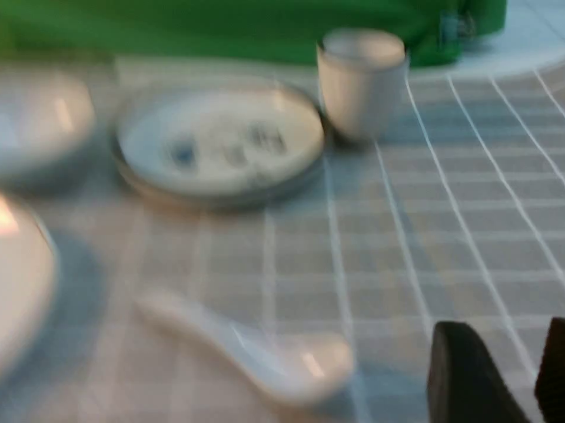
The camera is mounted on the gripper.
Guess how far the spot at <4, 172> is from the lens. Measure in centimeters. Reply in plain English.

In camera coordinates, the spot at <4, 172> has a depth of 44 centimeters.

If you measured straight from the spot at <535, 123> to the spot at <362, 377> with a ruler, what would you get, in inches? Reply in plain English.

distance from the spot at <535, 123> to the spot at <362, 377> is roughly 14 inches

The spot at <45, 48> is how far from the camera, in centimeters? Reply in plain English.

The spot at <45, 48> appears at a camera distance of 65 centimeters.

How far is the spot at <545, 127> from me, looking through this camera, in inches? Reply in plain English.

The camera is separated from the spot at <545, 127> by 20 inches.

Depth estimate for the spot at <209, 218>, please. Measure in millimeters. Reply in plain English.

The z-distance from the camera to the spot at <209, 218> is 416 millimeters.

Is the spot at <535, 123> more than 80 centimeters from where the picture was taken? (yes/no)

No.

